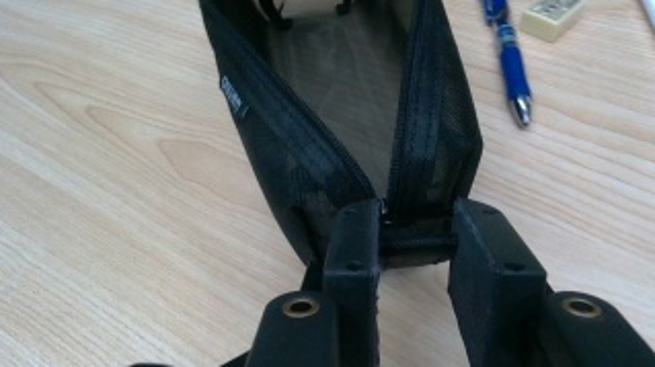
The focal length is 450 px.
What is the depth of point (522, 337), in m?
0.079
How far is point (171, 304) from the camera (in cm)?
17.8
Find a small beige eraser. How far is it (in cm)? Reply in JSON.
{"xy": [549, 19], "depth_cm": 25.1}
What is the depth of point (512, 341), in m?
0.080
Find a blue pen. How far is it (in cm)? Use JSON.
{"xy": [506, 31], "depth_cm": 25.1}
